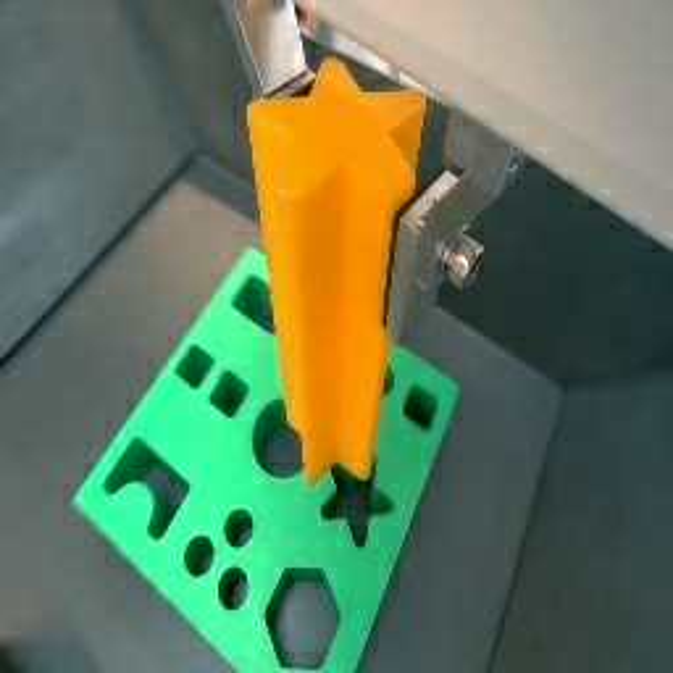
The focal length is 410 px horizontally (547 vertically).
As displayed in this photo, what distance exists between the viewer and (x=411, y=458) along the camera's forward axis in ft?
1.094

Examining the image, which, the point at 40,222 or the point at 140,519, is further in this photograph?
the point at 40,222

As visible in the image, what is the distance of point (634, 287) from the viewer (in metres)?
0.324

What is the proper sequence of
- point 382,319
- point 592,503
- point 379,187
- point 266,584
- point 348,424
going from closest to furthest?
point 379,187 < point 382,319 < point 348,424 < point 266,584 < point 592,503

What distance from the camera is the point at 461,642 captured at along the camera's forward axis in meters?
0.325

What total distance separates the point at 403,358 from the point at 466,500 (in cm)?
11.2

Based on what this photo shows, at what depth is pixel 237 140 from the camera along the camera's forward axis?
497 millimetres

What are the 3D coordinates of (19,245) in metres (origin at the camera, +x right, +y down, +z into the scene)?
(-0.323, -0.071, 0.424)

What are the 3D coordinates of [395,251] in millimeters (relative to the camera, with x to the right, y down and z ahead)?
(19, -18, 118)

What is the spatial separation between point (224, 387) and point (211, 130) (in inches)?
10.85

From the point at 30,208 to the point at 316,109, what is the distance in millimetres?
443

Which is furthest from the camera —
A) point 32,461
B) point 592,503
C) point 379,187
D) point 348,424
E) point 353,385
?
point 32,461

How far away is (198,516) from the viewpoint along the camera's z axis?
313mm

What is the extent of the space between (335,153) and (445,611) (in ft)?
1.042

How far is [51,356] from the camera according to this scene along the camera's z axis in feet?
1.387

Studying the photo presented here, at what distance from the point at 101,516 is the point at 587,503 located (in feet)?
1.268

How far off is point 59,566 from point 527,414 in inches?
17.23

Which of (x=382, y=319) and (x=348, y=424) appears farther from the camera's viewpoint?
(x=348, y=424)

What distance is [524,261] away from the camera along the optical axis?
367mm

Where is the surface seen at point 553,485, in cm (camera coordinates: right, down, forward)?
(20.0, 10.0, 36.3)

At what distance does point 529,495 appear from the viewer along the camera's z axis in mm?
372

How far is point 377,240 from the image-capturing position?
11.9cm

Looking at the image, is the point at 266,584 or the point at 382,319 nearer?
the point at 382,319
